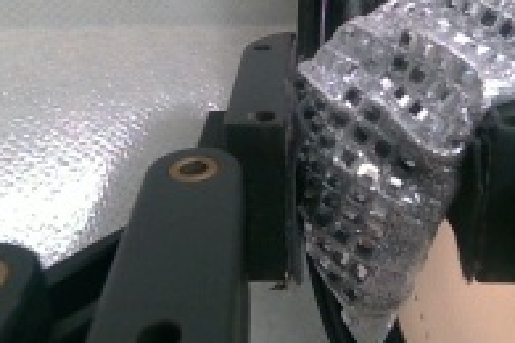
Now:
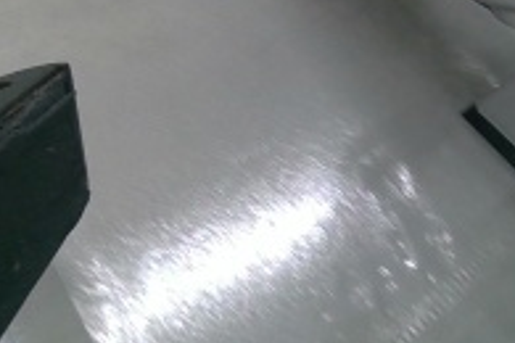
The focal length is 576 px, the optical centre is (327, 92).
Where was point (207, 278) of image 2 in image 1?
out of view
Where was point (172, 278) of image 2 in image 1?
out of view
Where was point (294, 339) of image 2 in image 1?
out of view
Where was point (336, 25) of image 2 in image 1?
out of view
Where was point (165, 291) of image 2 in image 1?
out of view
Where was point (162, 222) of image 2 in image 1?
out of view
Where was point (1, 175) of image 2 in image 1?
on the gripper
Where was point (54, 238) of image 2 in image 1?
on the gripper
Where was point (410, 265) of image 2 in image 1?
out of view
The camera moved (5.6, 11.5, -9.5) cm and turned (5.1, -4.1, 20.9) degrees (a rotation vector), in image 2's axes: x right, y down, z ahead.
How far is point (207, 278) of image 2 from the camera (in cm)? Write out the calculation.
Same point in image 1: out of view, so can't triangulate
Estimated depth ≈ 12.4 cm
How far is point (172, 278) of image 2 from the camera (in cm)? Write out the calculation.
Same point in image 1: out of view, so can't triangulate
Estimated depth ≈ 12.2 cm
